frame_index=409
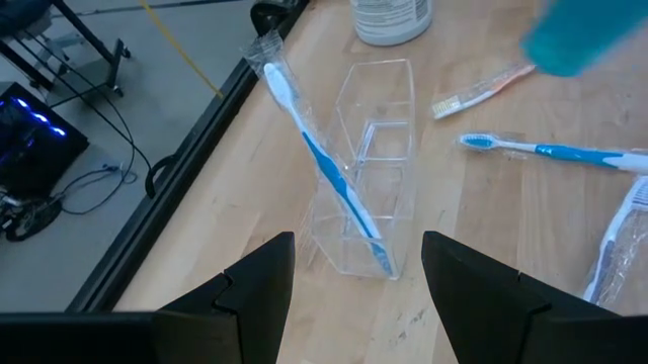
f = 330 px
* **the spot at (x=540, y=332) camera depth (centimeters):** 5.5
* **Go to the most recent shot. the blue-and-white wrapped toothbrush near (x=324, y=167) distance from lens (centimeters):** 24.1
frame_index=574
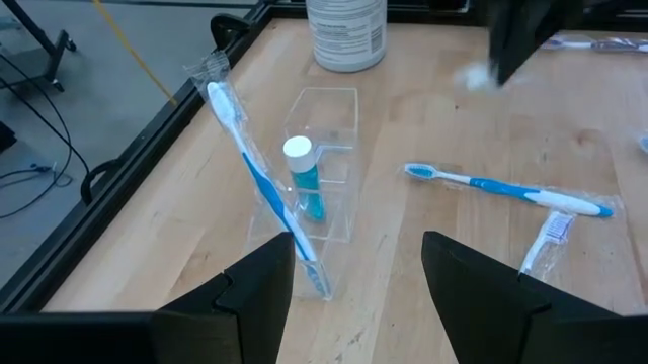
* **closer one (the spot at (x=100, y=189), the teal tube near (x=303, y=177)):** teal tube near (x=303, y=177)
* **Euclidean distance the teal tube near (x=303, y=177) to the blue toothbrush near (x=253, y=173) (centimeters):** 4.5
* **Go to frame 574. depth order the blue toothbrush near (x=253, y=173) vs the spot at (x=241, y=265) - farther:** blue toothbrush near (x=253, y=173)
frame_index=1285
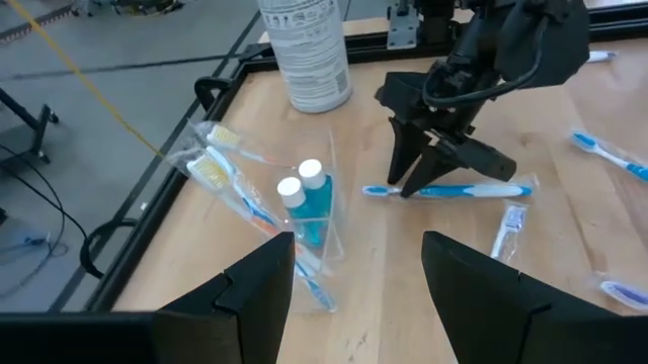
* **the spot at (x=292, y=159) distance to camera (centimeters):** 46.7
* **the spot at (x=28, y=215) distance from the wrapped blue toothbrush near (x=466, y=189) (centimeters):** 236.4
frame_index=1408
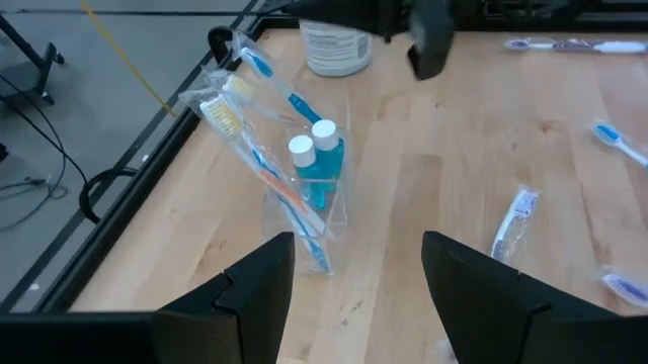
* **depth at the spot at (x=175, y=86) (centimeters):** 206.5
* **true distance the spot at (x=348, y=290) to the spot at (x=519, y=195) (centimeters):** 20.1
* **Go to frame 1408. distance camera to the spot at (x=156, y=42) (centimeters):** 244.7
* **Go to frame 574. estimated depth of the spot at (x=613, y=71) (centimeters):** 39.4
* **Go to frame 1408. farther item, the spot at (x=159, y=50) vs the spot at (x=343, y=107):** spot at (x=159, y=50)
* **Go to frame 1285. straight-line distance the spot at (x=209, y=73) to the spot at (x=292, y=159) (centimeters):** 237.3
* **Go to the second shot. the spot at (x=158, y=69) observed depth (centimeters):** 214.5
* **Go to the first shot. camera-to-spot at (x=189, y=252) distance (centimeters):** 33.6
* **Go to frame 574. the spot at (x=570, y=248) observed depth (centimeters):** 27.2
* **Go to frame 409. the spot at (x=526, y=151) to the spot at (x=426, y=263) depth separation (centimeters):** 19.6
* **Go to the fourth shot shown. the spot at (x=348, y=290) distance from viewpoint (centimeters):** 30.4
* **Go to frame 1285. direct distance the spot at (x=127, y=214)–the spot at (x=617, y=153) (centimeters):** 190.0
